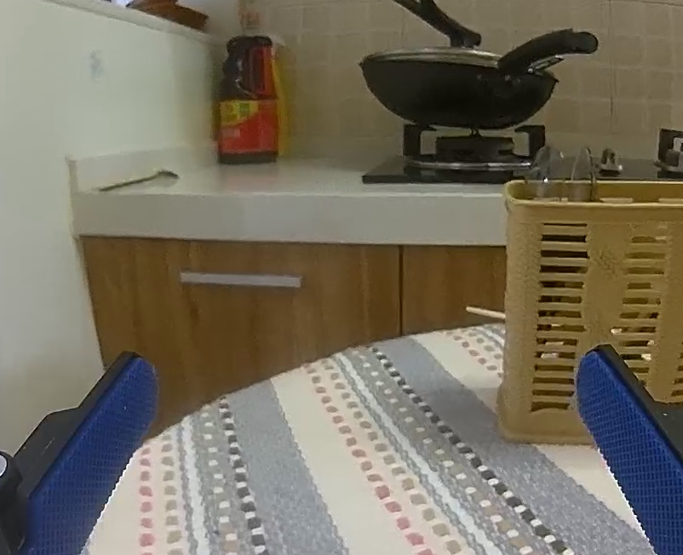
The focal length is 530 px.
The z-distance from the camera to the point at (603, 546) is 19.8 cm.
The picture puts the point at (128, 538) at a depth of 22.2 cm.
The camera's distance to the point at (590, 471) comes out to 25.2 cm.
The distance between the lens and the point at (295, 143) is 109.6 cm.
